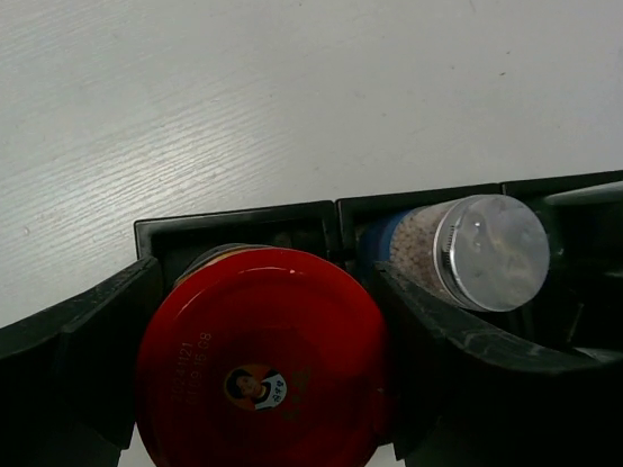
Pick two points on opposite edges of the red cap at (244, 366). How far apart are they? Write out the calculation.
Real size ~ 5.9 cm
Edge pixels: (137, 366), (387, 366)
Size in pixels = 387 - 137 = 250 px
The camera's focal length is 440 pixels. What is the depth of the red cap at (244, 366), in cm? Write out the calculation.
Distance = focal length * real size / size in pixels = 440 * 5.9 / 250 = 10.4 cm
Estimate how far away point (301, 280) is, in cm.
10.3
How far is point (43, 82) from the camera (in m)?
0.316
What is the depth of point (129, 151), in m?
0.326
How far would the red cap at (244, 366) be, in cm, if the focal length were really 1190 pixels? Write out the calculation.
Distance = focal length * real size / size in pixels = 1190 * 5.9 / 250 = 28.1 cm
